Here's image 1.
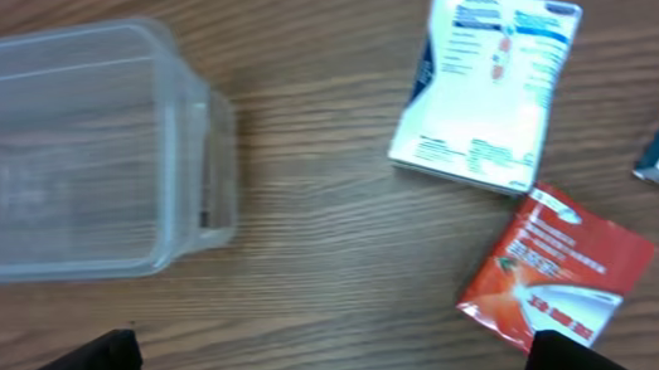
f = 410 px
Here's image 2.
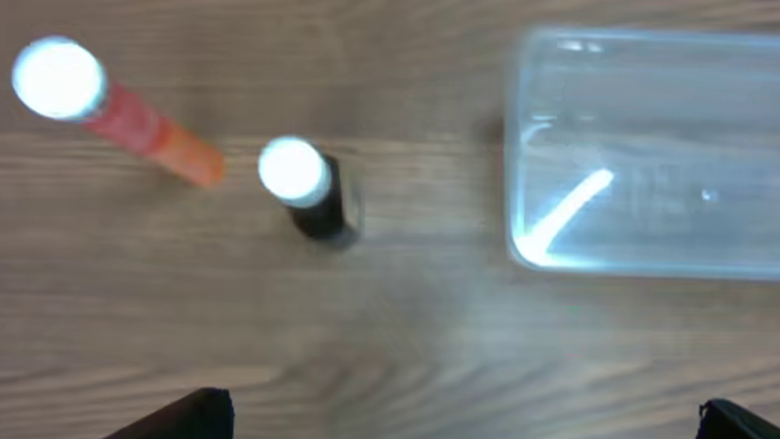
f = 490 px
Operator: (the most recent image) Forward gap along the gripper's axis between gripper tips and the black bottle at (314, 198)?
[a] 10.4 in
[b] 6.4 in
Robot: b
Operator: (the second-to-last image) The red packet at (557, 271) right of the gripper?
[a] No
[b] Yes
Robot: b
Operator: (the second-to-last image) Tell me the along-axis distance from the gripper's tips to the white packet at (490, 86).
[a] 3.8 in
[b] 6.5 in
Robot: b
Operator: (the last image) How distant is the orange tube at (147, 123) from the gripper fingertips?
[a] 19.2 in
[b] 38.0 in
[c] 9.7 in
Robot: c
